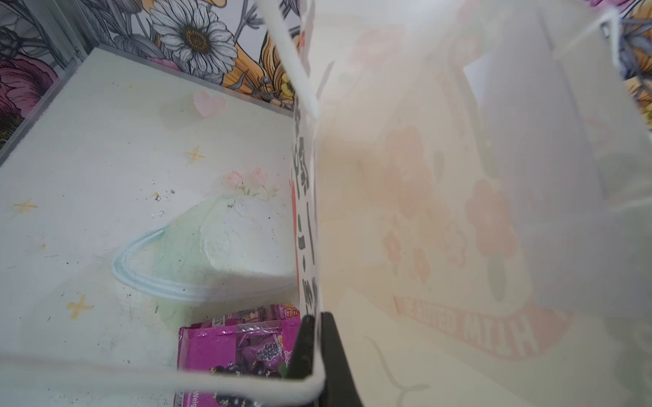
Question: Range to point (235, 310)? A rough figure will do. Reply in plain English.
Answer: About 330 millimeters from the camera.

Question: Work out how far point (162, 241) is from the camera's viewpoint. A rough figure will do. Reply in plain English.
Answer: Around 326 millimeters.

Question: What distance separates point (98, 368) from the camera? A rough figure will do. Reply in plain English.
Answer: Around 272 millimeters.

Question: What's the z-distance of point (74, 189) from the camera? A rough figure will do. Reply in plain English.
Answer: Its depth is about 311 millimeters.

Question: How far into the scene is point (128, 341), counting from the camera? A rough figure will do. Reply in plain English.
Answer: That's 286 millimeters.

Question: For this image, determine the depth of point (268, 370). A rough figure will do. Reply in plain English.
Answer: Estimated at 268 millimeters.

